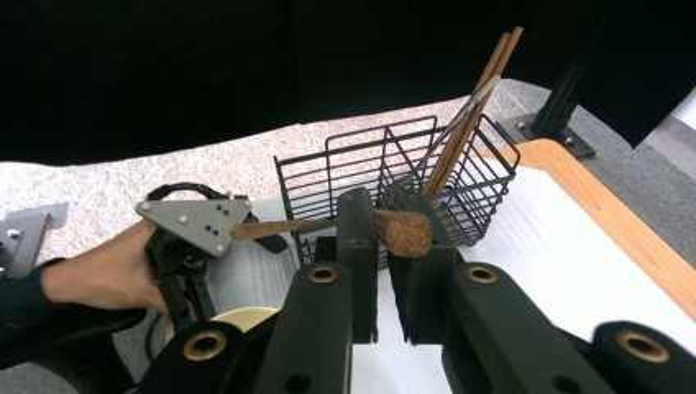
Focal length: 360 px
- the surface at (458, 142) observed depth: 355 millimeters
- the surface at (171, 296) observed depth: 304 millimeters
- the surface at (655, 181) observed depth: 1368 millimeters
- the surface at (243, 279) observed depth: 389 millimeters
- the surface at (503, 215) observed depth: 449 millimeters
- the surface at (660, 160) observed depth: 1450 millimeters
